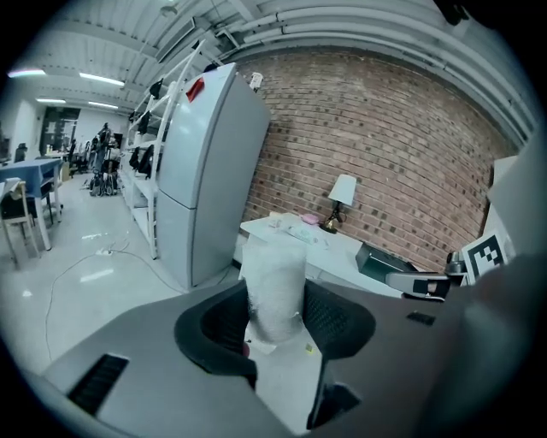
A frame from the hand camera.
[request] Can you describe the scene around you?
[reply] I'm in a bright indoor workspace with a shiny pale floor, exposed pipes on the ceiling and a curved-looking wall seen through a wide-angle lens. A tall refrigerator stands beside a white shelving rack, and a white counter with a lamp and a few other items runs along the wall. My dark gripper fingers are in the foreground with a white cylindrical object between them, and a table with a blue cover is off to the left.
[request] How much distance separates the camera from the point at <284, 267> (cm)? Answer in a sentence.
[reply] It's roughly 7.5 cm from the lens.
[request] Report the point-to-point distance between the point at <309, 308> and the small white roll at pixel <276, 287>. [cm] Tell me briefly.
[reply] roughly 3.0 cm
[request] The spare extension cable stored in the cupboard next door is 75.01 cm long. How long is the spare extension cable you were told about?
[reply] 75.01 cm
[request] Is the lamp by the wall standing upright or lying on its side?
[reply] Standing upright
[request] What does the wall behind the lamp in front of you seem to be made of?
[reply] It seems to be made of brick.
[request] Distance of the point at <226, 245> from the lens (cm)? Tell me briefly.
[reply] Looks like 114.8 cm.
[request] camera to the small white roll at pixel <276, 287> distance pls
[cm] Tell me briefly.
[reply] Around 7.3 cm.
